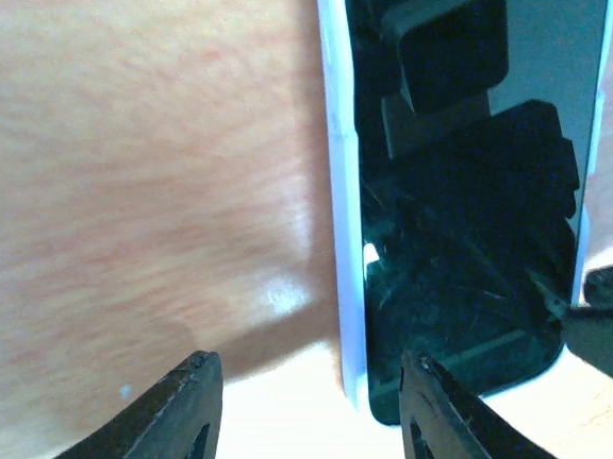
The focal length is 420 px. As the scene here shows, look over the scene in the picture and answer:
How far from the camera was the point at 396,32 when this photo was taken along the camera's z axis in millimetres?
91

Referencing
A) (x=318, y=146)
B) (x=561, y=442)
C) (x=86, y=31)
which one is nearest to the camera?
(x=86, y=31)

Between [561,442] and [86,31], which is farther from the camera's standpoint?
[561,442]

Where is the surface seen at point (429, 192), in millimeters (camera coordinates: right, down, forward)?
(31, -9, 104)

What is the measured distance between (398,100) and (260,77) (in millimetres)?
32

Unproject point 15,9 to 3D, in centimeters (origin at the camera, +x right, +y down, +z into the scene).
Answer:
(-5.2, -3.9, 7.3)

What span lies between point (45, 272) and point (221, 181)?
0.041m

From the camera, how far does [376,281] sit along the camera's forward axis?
0.104 m

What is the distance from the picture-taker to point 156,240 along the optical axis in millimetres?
91

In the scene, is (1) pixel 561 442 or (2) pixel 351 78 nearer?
(2) pixel 351 78

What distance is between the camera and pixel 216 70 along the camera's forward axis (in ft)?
0.286

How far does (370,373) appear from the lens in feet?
0.358

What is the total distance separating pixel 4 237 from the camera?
81 mm

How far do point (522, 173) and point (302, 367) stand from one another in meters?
0.079

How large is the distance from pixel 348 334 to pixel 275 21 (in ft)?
0.251

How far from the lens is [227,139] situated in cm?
9.1

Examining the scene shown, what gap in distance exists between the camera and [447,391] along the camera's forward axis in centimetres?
7.3

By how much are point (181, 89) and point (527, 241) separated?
0.327 ft

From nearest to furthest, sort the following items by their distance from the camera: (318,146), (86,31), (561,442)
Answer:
(86,31) < (318,146) < (561,442)

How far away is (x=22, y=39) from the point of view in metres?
0.075

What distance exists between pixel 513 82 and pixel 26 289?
0.399 feet

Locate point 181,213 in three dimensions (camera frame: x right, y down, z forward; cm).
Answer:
(-2.8, -0.4, 9.2)

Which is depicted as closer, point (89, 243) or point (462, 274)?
point (89, 243)
